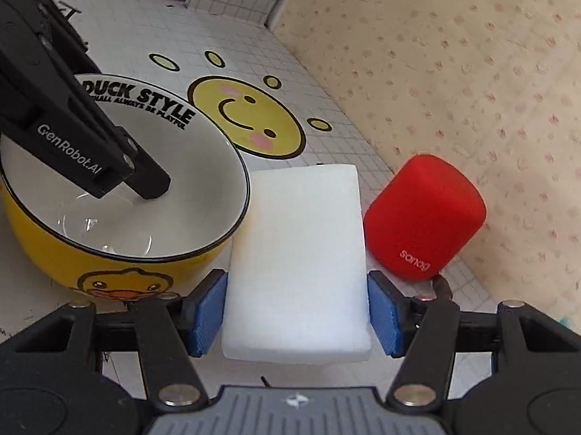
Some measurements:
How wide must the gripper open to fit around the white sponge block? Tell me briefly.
Close to 49 mm.

